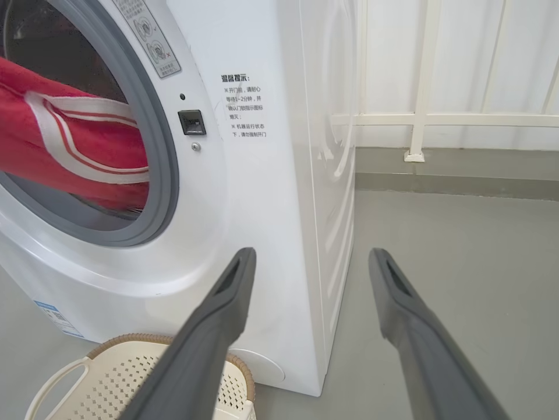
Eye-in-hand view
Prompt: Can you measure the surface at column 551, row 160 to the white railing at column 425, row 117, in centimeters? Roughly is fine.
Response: 50 cm.

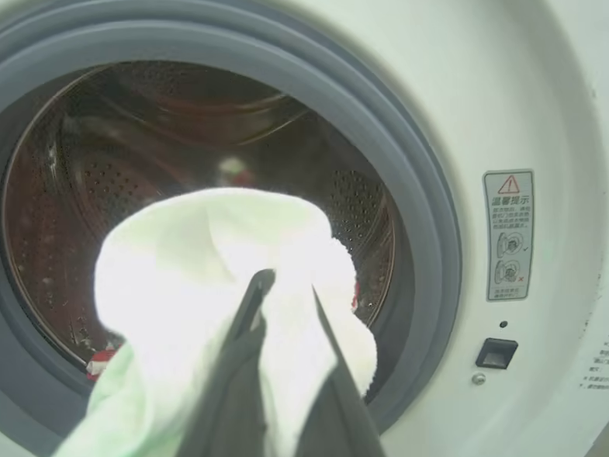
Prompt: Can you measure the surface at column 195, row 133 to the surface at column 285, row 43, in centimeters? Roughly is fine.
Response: 39 cm.

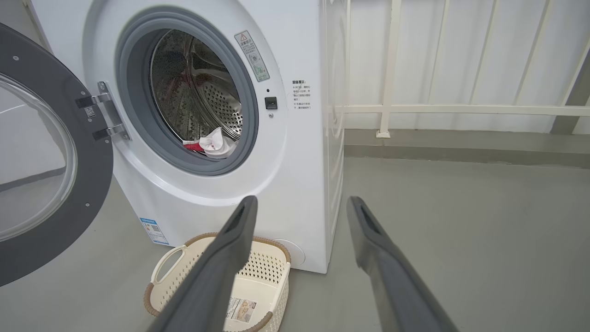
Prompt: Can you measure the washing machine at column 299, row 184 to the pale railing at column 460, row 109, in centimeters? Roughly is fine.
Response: 117 cm.

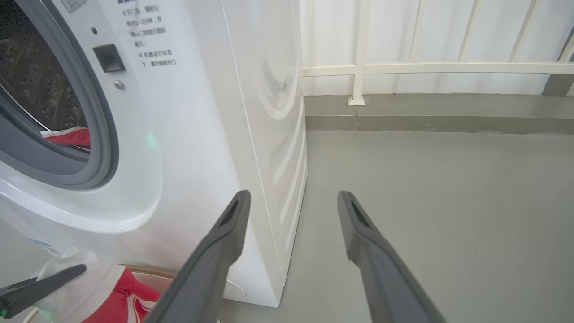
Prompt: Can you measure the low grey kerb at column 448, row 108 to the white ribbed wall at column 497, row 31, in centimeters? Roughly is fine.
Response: 34 cm.

